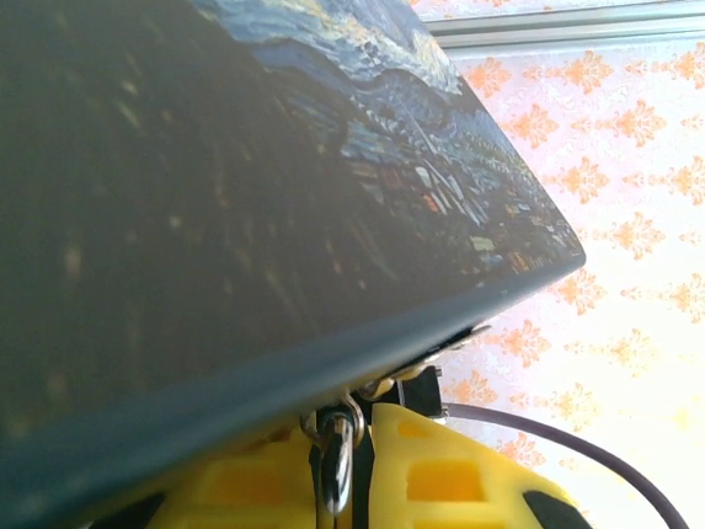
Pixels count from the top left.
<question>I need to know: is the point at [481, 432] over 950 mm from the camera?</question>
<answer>No.</answer>
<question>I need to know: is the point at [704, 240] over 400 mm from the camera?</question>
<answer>Yes.</answer>
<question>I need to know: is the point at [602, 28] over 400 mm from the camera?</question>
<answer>Yes.</answer>
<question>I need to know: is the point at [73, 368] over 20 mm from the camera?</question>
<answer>Yes.</answer>
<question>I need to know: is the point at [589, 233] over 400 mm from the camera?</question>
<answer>Yes.</answer>
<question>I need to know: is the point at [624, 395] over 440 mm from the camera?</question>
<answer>Yes.</answer>
